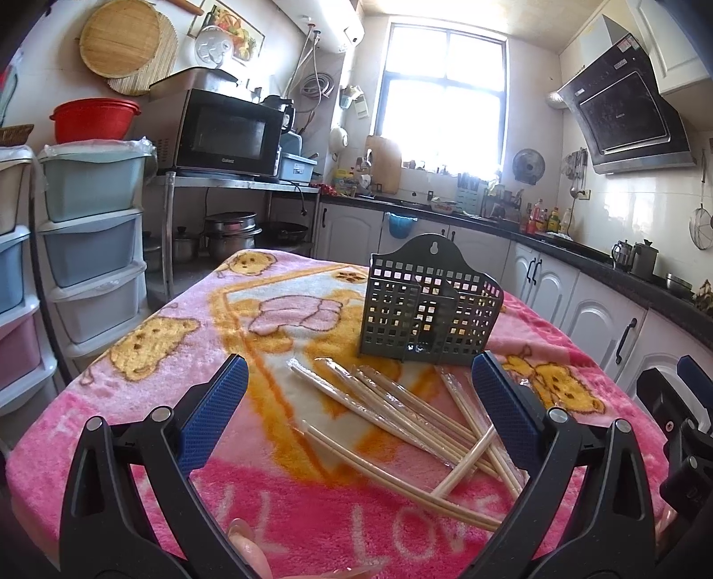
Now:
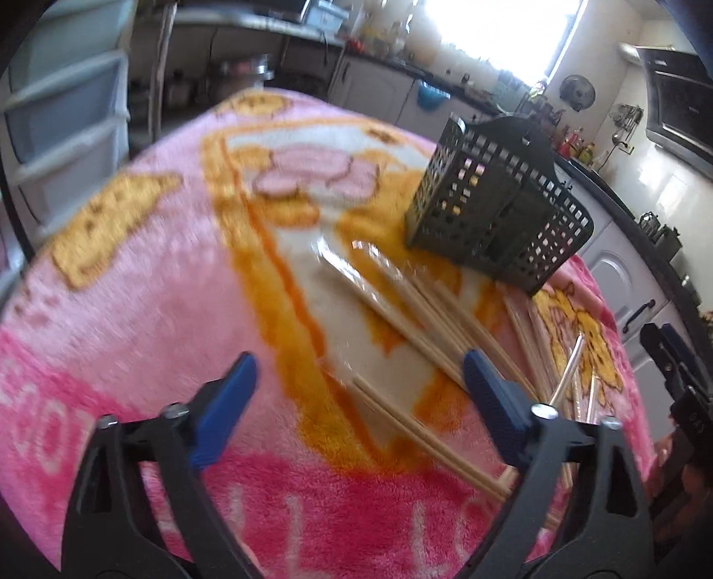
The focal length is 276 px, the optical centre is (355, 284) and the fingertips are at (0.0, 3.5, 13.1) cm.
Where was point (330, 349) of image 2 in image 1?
[296, 416]
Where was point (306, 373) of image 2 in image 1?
[280, 429]
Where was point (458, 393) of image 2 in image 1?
[392, 438]
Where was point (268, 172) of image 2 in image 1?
[258, 318]
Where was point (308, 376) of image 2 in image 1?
[281, 430]
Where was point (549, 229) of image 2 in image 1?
[475, 312]
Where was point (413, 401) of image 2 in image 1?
[353, 443]
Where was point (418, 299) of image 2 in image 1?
[360, 386]
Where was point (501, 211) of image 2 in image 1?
[426, 312]
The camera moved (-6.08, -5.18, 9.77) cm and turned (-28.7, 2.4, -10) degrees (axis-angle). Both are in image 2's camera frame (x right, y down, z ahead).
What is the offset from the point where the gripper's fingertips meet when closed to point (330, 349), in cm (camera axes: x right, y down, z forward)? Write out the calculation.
Same point in image 1: (296, 416)
Lens distortion: too large to triangulate
Estimated depth ≈ 16.0 cm
Right of the camera = (x - centre x) × depth / focal length = (330 - 355) × 16.0 / 276 = -1.4 cm
Down from the camera = (y - centre y) × depth / focal length = (349 - 284) × 16.0 / 276 = 3.8 cm
From the fingertips = (right, down, depth) - fingertips = (-1.4, 3.8, 16.0) - (0.0, 3.5, 13.1) = (-1.4, 0.3, 2.9) cm
Between the fingers? no
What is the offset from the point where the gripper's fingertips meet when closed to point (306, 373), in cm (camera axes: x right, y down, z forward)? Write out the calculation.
Same point in image 1: (280, 429)
Lens distortion: too large to triangulate
Estimated depth ≈ 14.4 cm
Right of the camera ≈ -2.7 cm
Down from the camera ≈ 4.9 cm
From the fingertips = (right, down, depth) - fingertips = (-2.7, 4.9, 14.4) - (0.0, 3.5, 13.1) = (-2.7, 1.4, 1.3) cm
Between the fingers? maybe
